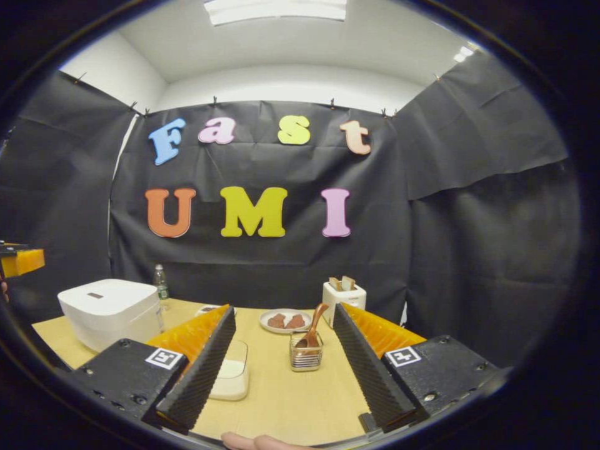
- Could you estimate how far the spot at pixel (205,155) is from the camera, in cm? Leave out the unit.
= 99.1
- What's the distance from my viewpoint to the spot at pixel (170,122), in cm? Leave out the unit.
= 91.6
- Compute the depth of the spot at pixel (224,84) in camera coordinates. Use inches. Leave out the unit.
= 47.8
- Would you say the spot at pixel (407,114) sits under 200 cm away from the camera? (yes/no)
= yes
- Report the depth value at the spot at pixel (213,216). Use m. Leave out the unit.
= 0.998
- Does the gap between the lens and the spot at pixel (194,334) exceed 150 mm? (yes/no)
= no
